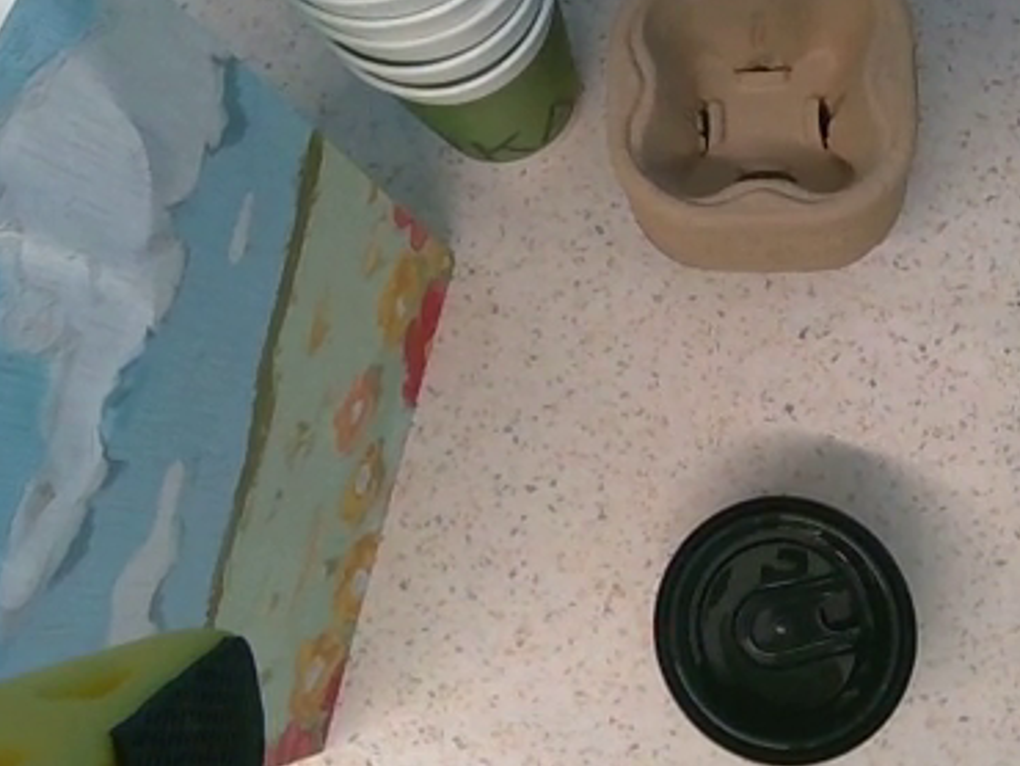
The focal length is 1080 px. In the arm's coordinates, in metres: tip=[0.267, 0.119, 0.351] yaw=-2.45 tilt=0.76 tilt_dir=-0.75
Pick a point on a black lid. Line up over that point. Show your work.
Black lid: at (787, 635)
Where the gripper would land: (762, 627)
Gap right in the image ≈ 0.008 m
Gap up in the image ≈ -0.003 m
Image right, in the arm's axes = (cos(yaw), sin(yaw)) = (cos(-2.45), sin(-2.45)) = (-0.770, -0.638)
Image up, in the arm's axes = (-sin(yaw), cos(yaw)) = (0.638, -0.770)
Move = gap right · image right + gap up · image up = 0.008 · (-0.770, -0.638) + (-0.003) · (0.638, -0.770) = (-0.008, -0.003) m
Goal = tip + move = (0.267, 0.119) + (-0.008, -0.003) = (0.259, 0.116) m
Length of the move = √((-0.008)² + (-0.003)²) = 0.009 m
Lined up already (within 0.02 m)? 0.009 < 0.02, so yes
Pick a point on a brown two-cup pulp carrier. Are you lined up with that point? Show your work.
Brown two-cup pulp carrier: at (762, 97)
Where the gripper would land: (762, 627)
Gap right in the image ≈ 0.010 m
Gap up in the image ≈ 0.192 m
Image right, in the arm's axes = (cos(yaw), sin(yaw)) = (cos(-2.45), sin(-2.45)) = (-0.770, -0.638)
Image up, in the arm's axes = (-sin(yaw), cos(yaw)) = (0.638, -0.770)
Move = gap right · image right + gap up · image up = 0.010 · (-0.770, -0.638) + 0.192 · (0.638, -0.770) = (0.115, -0.154) m
Goal = tip + move = (0.267, 0.119) + (0.115, -0.154) = (0.382, -0.035) m
Length of the move = √(0.115² + (-0.154)²) = 0.192 m
Lined up (within 0.02 m)? 0.192 ≥ 0.02, so no
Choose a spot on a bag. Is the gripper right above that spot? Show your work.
Bag: at (125, 428)
Where the gripper would land: (762, 627)
Gap right in the image ≈ -0.145 m
Gap up in the image ≈ 0.050 m
Image right, in the arm's axes = (cos(yaw), sin(yaw)) = (cos(-2.45), sin(-2.45)) = (-0.770, -0.638)
Image up, in the arm's axes = (-sin(yaw), cos(yaw)) = (0.638, -0.770)
Move = gap right · image right + gap up · image up = -0.145 · (-0.770, -0.638) + 0.050 · (0.638, -0.770) = (0.144, 0.054) m
Goal = tip + move = (0.267, 0.119) + (0.144, 0.054) = (0.411, 0.173) m
Length of the move = √(0.144² + 0.054²) = 0.154 m
Lined up (within 0.02 m)? 0.154 ≥ 0.02, so no
